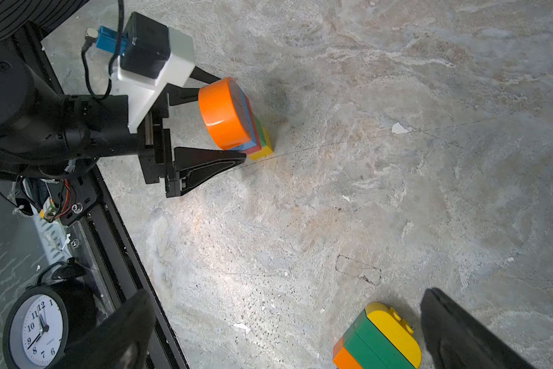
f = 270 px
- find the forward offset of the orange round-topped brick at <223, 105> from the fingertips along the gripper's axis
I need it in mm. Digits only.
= 182
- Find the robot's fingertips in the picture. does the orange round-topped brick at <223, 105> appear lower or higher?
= higher
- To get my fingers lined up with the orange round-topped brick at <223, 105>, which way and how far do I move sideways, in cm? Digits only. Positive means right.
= -5.7
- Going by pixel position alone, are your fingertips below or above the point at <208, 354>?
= above
